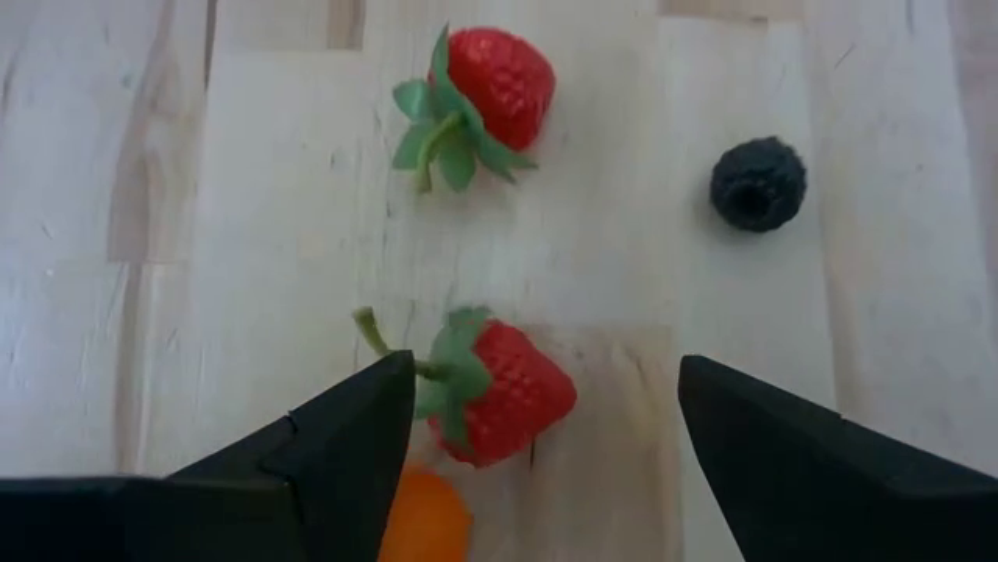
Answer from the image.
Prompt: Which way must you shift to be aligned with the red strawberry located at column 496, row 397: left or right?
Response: left

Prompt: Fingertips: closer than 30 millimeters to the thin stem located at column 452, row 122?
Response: no

